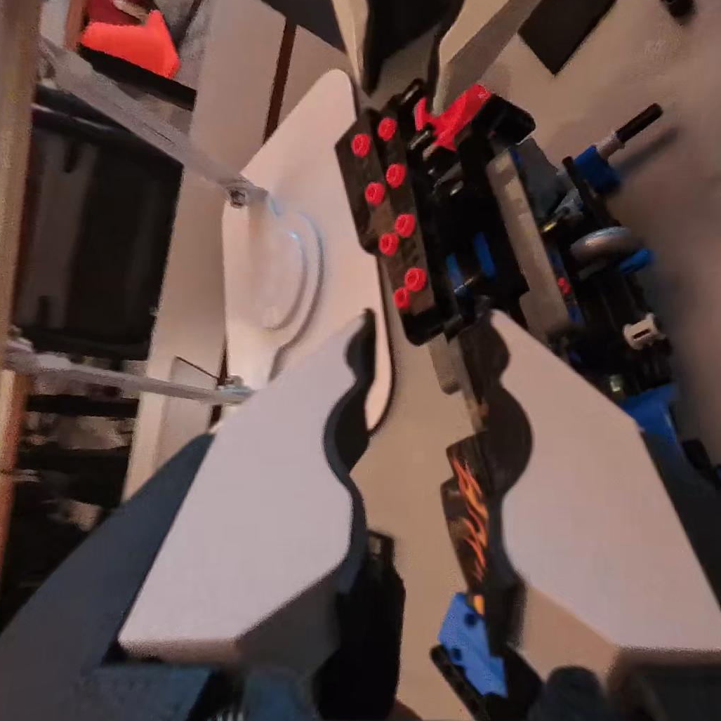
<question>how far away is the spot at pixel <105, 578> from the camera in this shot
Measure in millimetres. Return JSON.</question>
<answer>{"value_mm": 74}</answer>
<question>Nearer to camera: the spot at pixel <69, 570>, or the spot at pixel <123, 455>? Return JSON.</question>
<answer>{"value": "spot at pixel <69, 570>"}</answer>
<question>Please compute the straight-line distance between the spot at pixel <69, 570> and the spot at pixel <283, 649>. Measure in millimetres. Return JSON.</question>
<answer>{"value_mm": 29}</answer>
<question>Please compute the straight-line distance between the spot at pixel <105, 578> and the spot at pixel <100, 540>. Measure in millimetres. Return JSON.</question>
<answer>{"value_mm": 7}</answer>
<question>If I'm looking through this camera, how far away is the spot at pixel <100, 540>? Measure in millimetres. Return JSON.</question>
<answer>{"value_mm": 79}</answer>
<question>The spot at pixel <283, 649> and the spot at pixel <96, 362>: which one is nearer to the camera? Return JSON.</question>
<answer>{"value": "spot at pixel <283, 649>"}</answer>
